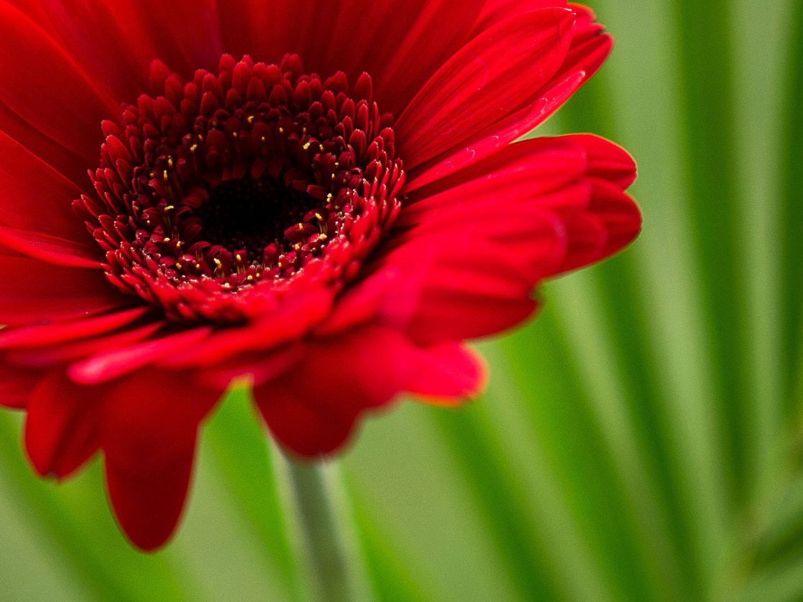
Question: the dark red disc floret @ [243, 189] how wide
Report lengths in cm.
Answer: 3.8 cm.

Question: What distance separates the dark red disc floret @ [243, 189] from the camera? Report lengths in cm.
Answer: 19.7 cm.

